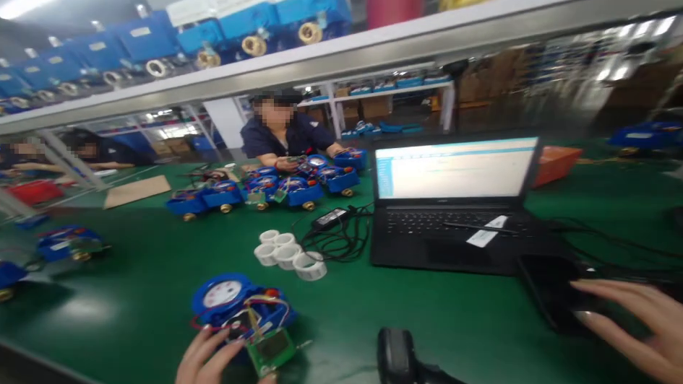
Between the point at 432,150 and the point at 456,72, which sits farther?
the point at 432,150

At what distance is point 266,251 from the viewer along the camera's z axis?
1.519 feet

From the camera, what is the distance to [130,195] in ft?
3.406

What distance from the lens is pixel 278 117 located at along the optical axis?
1.036 metres

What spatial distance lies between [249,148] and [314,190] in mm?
603

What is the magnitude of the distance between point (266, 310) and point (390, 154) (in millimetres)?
482

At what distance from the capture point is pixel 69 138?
55.03 inches

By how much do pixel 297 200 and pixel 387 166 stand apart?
0.272 m

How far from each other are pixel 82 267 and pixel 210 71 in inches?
30.27

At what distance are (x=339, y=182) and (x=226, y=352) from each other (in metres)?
0.562

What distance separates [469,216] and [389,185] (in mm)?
210

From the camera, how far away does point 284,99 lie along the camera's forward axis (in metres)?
0.939

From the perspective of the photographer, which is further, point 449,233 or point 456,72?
point 449,233

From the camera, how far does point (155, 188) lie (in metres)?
1.098

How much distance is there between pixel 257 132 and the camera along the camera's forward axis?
1052 millimetres

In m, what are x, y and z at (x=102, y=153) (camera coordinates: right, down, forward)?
(-1.800, -0.383, 1.572)

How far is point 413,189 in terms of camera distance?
0.597m

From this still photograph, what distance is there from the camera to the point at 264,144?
105.6cm

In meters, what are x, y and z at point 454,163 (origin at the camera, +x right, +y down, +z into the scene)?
(0.255, -0.084, 0.543)

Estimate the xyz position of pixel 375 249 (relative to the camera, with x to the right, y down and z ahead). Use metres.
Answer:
(0.071, 0.164, 0.480)
